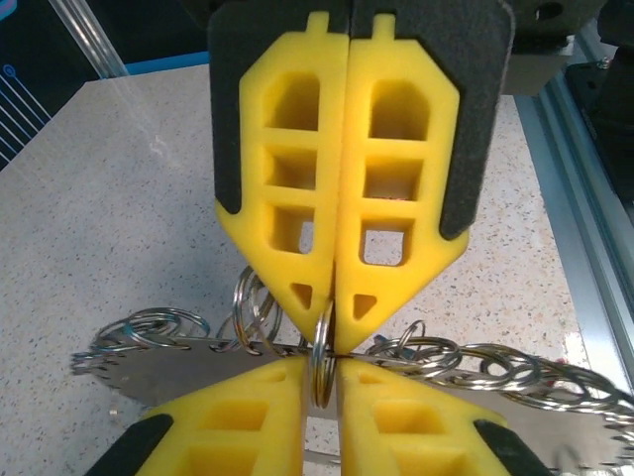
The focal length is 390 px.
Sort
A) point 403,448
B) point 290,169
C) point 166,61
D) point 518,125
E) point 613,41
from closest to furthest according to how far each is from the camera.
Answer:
point 403,448 → point 290,169 → point 613,41 → point 518,125 → point 166,61

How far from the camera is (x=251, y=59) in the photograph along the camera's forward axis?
0.070 metres

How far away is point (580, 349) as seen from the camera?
0.247 metres

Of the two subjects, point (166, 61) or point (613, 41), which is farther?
point (166, 61)

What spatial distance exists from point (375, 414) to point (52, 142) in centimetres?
69.1

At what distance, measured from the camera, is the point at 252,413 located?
7.3cm

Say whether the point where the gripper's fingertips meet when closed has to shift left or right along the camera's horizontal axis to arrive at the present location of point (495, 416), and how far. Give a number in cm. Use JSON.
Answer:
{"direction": "right", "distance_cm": 3.0}

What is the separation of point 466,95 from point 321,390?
6.6cm

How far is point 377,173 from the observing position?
3.00 inches

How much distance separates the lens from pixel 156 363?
108 millimetres

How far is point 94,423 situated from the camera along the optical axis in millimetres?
286

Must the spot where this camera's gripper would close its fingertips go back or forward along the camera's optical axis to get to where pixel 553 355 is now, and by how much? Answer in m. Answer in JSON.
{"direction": "forward", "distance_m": 0.156}

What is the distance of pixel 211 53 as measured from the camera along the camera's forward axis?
71mm

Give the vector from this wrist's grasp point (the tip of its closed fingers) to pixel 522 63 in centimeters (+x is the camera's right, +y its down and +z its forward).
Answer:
(5.2, -7.9, 0.5)

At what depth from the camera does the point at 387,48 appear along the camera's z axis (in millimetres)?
64

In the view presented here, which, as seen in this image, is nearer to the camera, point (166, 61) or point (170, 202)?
point (170, 202)

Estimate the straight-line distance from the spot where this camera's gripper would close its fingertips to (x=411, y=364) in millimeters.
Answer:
23

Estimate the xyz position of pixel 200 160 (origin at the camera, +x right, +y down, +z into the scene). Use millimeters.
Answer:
(-143, -95, 473)

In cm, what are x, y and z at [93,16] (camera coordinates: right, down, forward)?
(-39.7, -39.3, 67.9)

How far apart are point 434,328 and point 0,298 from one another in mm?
425

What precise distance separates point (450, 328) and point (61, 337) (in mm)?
333

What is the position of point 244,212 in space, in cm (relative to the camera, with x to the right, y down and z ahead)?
(-1.5, -0.5, 7.8)

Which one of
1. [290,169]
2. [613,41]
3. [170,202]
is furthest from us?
[170,202]

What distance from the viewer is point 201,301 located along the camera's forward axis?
33.6cm

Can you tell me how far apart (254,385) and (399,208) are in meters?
0.044

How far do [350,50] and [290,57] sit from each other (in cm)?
1.1
